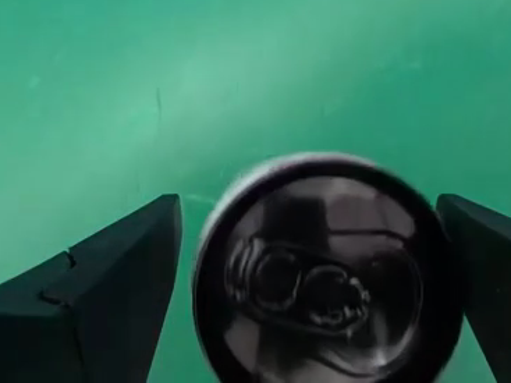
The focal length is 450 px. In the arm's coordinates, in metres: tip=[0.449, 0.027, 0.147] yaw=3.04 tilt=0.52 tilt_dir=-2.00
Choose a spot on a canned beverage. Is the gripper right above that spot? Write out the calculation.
Canned beverage: pixel (326, 300)
Spot straight below the gripper: (309, 215)
Offset right in the picture ≈ 0.000 m
Offset up in the picture ≈ -0.016 m
Picture right, in the arm's axes = (cos(yaw), sin(yaw)) = (cos(3.04), sin(3.04)) = (-0.995, 0.101)
Picture up, in the arm's axes = (-sin(yaw), cos(yaw)) = (-0.101, -0.995)
Move = offset right · picture right + offset up · picture up = 0.000 · (-0.995, 0.101) + (-0.016) · (-0.101, -0.995) = (0.002, 0.016) m
New position = tip + move = (0.449, 0.027) + (0.002, 0.016) = (0.451, 0.043) m
Distance to move = √(0.002² + 0.016²) = 0.016 m
Lined up (within 0.02 m)? 0.016 < 0.02, so yes
